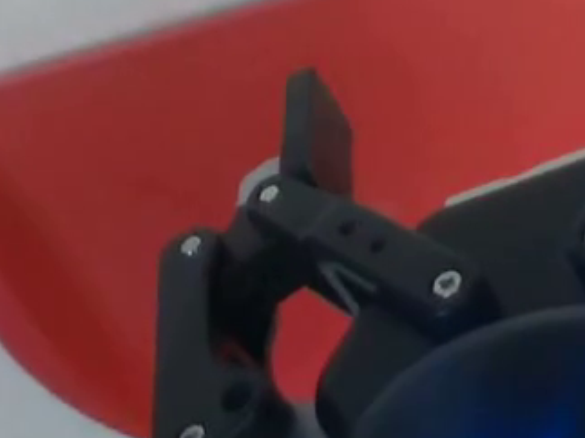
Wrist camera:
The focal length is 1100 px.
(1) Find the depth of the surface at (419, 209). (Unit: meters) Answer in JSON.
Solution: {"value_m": 0.528}
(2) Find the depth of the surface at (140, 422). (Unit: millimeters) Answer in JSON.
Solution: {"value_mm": 613}
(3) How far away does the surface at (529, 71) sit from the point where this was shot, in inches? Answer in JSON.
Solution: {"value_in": 18.6}
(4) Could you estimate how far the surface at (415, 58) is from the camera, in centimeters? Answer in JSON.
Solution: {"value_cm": 46.8}
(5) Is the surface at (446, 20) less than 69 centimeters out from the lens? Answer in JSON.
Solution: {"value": true}
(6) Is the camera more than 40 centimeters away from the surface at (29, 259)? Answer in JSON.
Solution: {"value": true}
